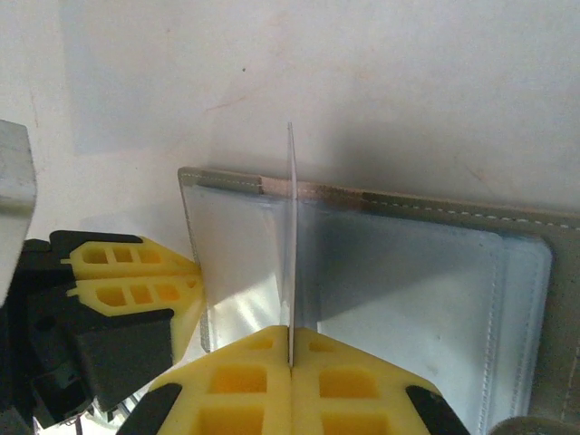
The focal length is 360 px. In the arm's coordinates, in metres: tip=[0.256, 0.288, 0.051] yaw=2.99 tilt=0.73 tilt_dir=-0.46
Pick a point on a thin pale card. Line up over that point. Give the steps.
Thin pale card: pixel (291, 227)
Where the gripper would land: (356, 301)
Offset right in the picture: about -0.027 m
Offset up in the picture: about 0.020 m
Picture right, in the arm's axes = (cos(yaw), sin(yaw)) = (cos(2.99), sin(2.99)) = (-0.989, 0.151)
Picture up, in the arm's axes = (-sin(yaw), cos(yaw)) = (-0.151, -0.989)
Move = offset right * picture right + offset up * picture up = -0.027 * (-0.989, 0.151) + 0.020 * (-0.151, -0.989) = (0.024, -0.024) m
Goal = tip + move = (0.256, 0.288) + (0.024, -0.024) = (0.280, 0.264) m
Length of the move = sqrt(0.024^2 + (-0.024)^2) = 0.034 m
Lined up before moving (within 0.02 m)? 0.034 >= 0.02, so no
